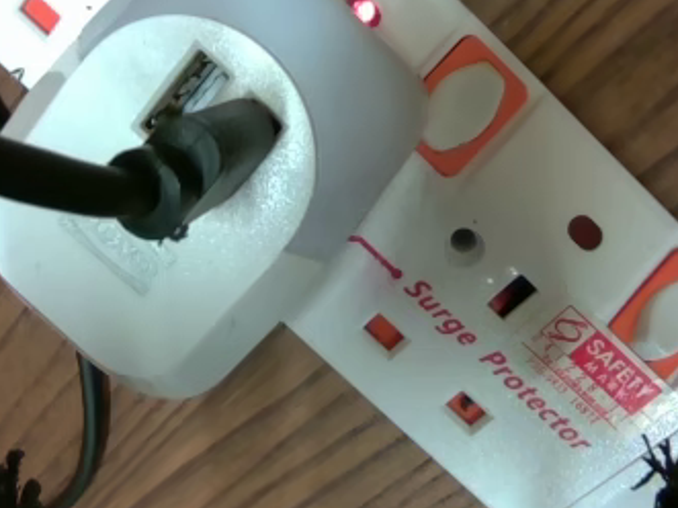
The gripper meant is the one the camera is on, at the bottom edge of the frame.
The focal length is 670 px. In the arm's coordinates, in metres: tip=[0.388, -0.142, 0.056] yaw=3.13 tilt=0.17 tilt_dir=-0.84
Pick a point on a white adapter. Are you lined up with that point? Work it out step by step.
White adapter: pixel (228, 250)
Spot straight below the gripper: (364, 369)
Offset right in the picture ≈ -0.015 m
Offset up in the picture ≈ 0.034 m
Picture right, in the arm's axes = (cos(yaw), sin(yaw)) = (cos(3.13), sin(3.13)) = (-1.000, 0.012)
Picture up, in the arm's axes = (-sin(yaw), cos(yaw)) = (-0.012, -1.000)
Move = offset right × picture right + offset up × picture up = -0.015 × (-1.000, 0.012) + 0.034 × (-0.012, -1.000) = (0.015, -0.034) m
Goal = tip + move = (0.388, -0.142) + (0.015, -0.034) = (0.403, -0.176) m
Length of the move = √(0.015² + (-0.034)²) = 0.037 m
Lined up (within 0.02 m)? 0.037 ≥ 0.02, so no
